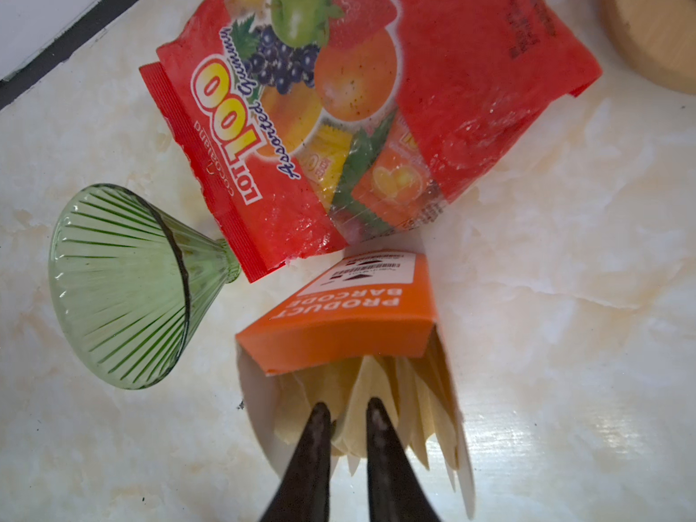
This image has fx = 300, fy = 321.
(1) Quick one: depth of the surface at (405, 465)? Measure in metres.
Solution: Around 0.07 m.
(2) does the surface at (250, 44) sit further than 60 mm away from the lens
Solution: Yes.
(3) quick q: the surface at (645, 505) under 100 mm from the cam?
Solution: No.
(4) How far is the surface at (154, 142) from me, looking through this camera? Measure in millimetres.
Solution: It's 225 mm away.
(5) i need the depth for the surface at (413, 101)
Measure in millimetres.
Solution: Close to 116 mm.
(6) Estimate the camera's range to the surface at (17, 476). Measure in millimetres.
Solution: Close to 359 mm.
